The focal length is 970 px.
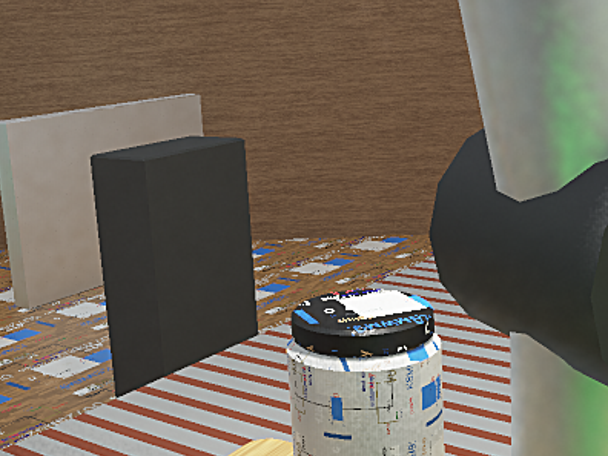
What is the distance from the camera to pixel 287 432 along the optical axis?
0.694m

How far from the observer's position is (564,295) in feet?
1.079

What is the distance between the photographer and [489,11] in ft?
1.096

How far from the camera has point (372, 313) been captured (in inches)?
20.24

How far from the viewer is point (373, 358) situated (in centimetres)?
49.2
